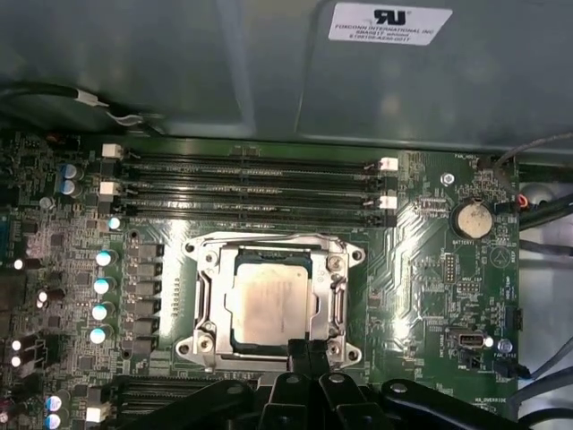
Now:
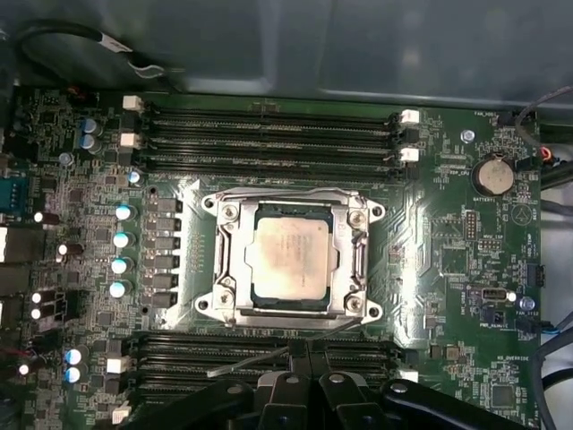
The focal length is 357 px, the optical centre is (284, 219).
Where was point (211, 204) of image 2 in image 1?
[192, 249]
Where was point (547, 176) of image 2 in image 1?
[526, 217]
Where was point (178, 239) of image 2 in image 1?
[159, 283]
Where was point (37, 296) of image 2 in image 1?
[17, 343]
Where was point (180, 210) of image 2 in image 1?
[161, 254]
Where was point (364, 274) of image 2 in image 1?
[343, 319]
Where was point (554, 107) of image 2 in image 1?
[532, 152]
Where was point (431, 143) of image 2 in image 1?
[411, 186]
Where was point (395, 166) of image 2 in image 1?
[375, 211]
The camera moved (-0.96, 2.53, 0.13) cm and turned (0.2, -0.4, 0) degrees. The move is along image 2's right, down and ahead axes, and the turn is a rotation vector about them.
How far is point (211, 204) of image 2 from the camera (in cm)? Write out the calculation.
Match in image 1: (192, 249)
Lens distortion: small
Corrected for the turn = (192, 249) rotated by (-0.2, 0.4, 0) degrees = (195, 250)
Disparity in y = 250 - 204 = 46 px
Pixels from centre = 250 - 219 = 31 px
Depth = (focal length × move down - pixels from centre × move ahead) / disparity = (357 × 2.53 - 31 × 0.13) / 46 = (903.21 - 4.03) / 46 = 899.18 / 46 = 19.5 cm
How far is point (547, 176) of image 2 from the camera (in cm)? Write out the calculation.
Match in image 1: (526, 217)
Lens distortion: small
Corrected for the turn = (526, 217) rotated by (-0.2, 0.4, 0) degrees = (530, 218)
Disparity in y = 218 - 176 = 42 px
Pixels from centre = 218 - 219 = -1 px
Depth = (focal length × move down - pixels from centre × move ahead) / disparity = (357 × 2.53 - (-1) × 0.13) / 42 = (903.21 - (-0.13)) / 42 = 903.34 / 42 = 21.5 cm
